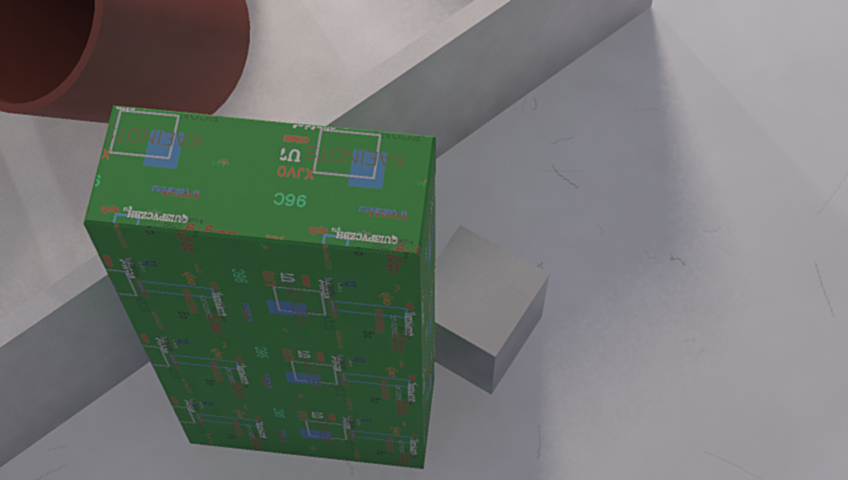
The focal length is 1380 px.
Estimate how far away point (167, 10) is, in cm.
45.0
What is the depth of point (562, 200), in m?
0.54
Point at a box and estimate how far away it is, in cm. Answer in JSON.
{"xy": [276, 278], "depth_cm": 36.0}
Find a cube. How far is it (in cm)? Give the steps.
Location: (484, 307)
Edge pixels: (443, 365), (509, 252)
Size in pixels = sqrt((509 - 443)^2 + (365 - 252)^2) = 131 px
Actual size ≈ 5.0 cm
Depth = focal length * actual size / size in pixels = 1380 * 5.0 / 131 = 52.7 cm
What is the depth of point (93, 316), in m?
0.46
